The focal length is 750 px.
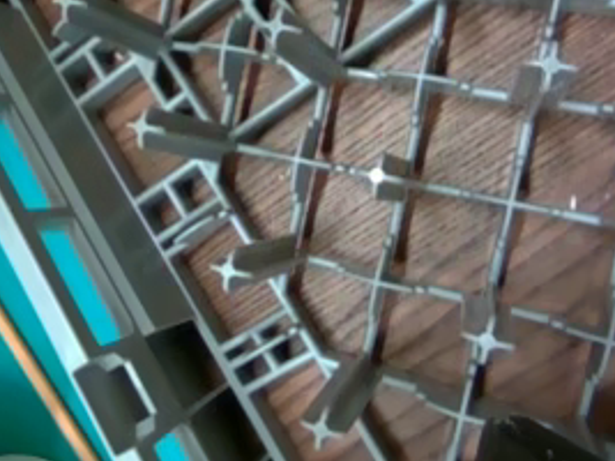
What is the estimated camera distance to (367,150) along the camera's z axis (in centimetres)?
30.3

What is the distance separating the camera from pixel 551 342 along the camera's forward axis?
28.9cm

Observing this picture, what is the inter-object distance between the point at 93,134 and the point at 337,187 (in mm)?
106

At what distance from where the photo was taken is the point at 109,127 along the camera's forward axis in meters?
0.32

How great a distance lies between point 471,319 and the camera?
11.44 inches

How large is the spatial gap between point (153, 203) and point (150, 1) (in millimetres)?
90

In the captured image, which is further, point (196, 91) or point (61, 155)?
point (196, 91)

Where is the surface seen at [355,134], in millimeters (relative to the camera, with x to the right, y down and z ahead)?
(18, -38, 303)

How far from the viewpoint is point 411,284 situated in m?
0.30

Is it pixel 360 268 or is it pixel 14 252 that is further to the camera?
pixel 360 268

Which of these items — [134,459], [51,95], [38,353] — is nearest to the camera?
[134,459]

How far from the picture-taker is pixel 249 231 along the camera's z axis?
308 mm

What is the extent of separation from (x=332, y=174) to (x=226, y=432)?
10.8 centimetres

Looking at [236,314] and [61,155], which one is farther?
[236,314]

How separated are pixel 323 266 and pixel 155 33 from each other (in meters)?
0.12

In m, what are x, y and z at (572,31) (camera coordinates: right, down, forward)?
(0.092, -0.071, 0.284)

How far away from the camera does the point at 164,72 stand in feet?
1.02

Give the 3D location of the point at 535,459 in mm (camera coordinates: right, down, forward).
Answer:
(24, 25, 90)

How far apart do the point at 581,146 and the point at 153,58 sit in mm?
165

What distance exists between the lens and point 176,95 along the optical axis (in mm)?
308

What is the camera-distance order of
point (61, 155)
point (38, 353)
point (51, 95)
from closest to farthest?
point (61, 155) < point (51, 95) < point (38, 353)

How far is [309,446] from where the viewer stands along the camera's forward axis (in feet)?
1.02

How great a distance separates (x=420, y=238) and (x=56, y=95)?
16.0 cm
